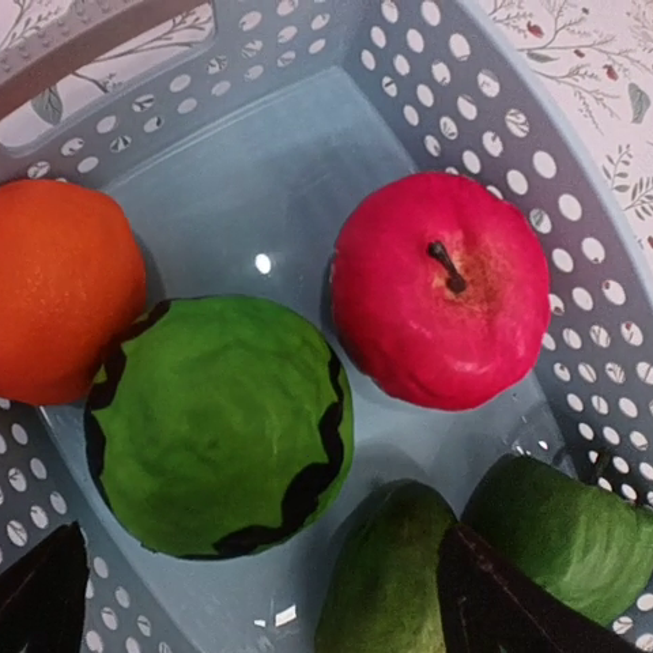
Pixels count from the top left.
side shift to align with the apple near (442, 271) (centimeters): 4.8 to the right
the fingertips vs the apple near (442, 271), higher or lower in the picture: lower
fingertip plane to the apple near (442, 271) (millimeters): 50
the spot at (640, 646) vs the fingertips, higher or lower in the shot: lower
